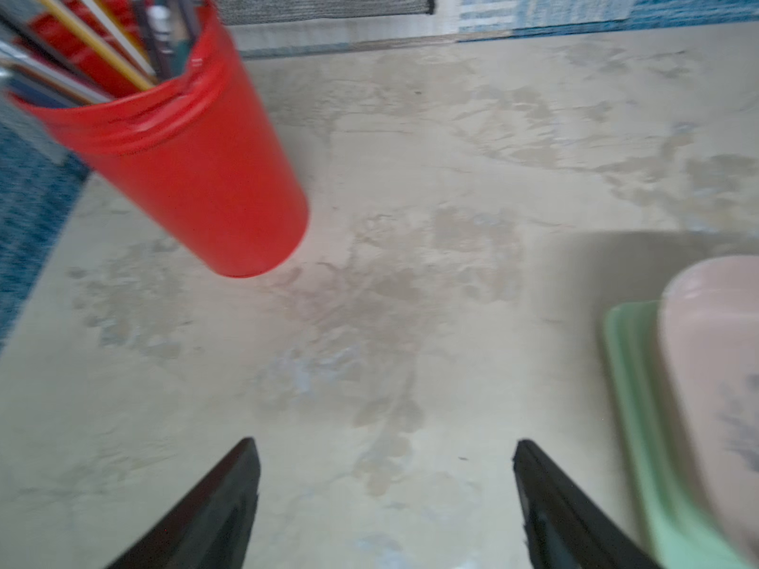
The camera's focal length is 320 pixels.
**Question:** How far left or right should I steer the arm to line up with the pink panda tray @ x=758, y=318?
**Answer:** 250 millimetres right

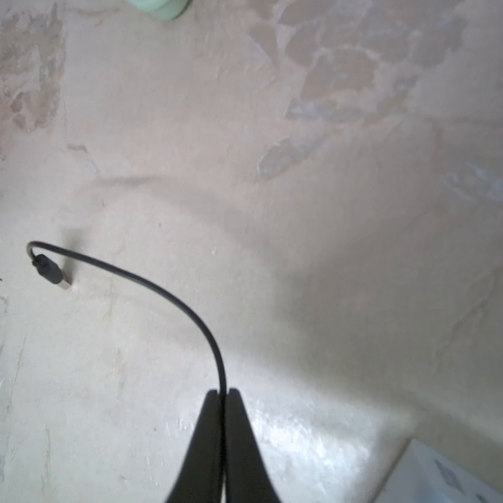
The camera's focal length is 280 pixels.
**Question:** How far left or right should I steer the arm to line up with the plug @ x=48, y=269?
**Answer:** 110 millimetres left

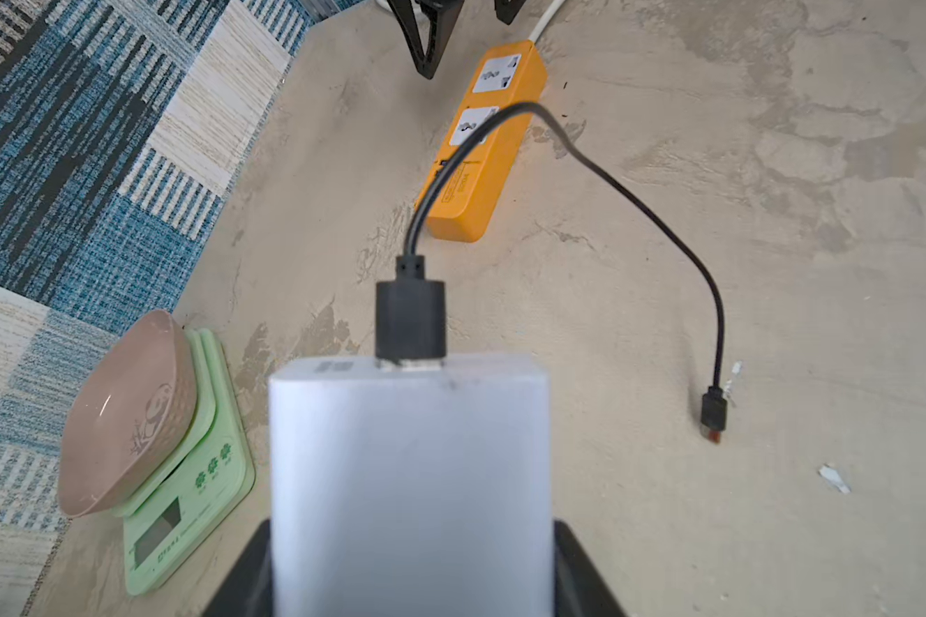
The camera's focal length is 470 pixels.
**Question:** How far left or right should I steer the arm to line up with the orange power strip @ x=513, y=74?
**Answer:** 72 millimetres right

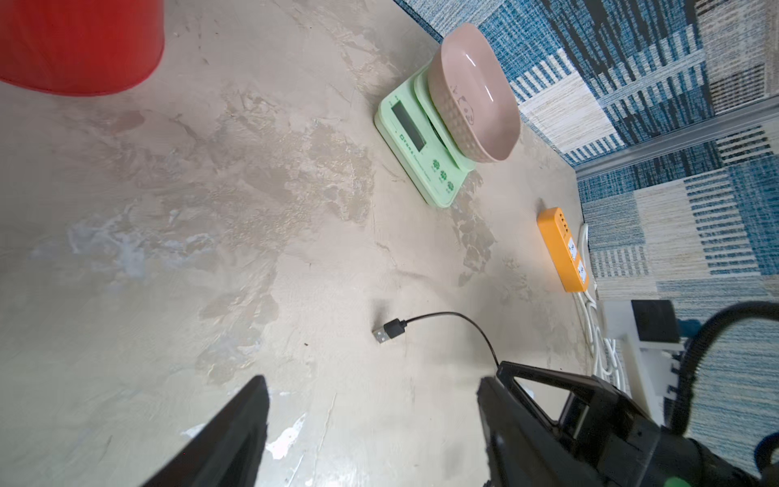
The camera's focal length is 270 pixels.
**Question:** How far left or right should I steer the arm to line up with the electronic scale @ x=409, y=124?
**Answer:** 35 millimetres right

